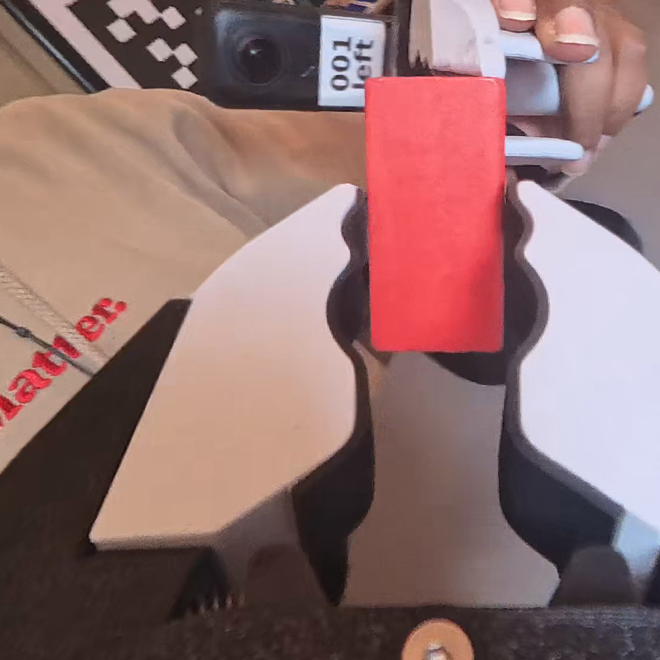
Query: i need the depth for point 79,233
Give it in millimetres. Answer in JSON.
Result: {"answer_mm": 383}
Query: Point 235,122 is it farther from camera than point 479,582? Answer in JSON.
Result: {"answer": true}
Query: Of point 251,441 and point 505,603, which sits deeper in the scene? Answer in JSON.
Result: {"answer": "point 505,603"}
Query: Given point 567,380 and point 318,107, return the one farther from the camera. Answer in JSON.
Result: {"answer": "point 318,107"}
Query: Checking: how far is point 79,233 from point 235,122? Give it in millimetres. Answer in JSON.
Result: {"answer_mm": 144}
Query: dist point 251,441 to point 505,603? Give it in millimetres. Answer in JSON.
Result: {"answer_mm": 189}
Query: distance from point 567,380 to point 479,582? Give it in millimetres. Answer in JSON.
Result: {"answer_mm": 190}
